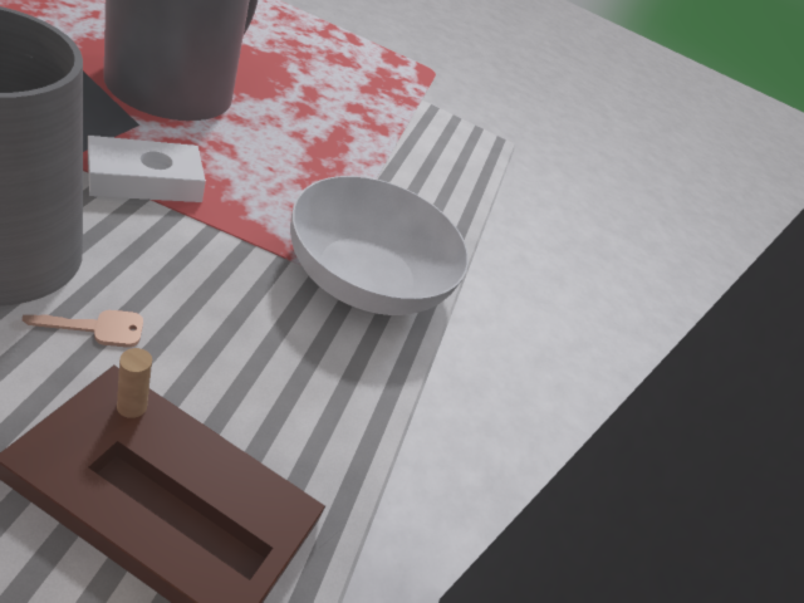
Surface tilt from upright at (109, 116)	71°
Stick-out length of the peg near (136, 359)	3.2 centimetres
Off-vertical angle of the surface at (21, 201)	0°
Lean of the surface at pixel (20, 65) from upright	0°
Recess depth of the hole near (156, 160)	0.8 centimetres
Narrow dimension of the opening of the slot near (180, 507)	1.6 centimetres
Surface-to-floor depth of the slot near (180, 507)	1.2 centimetres
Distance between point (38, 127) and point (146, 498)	15.5 centimetres
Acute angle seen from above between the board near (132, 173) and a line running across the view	20°
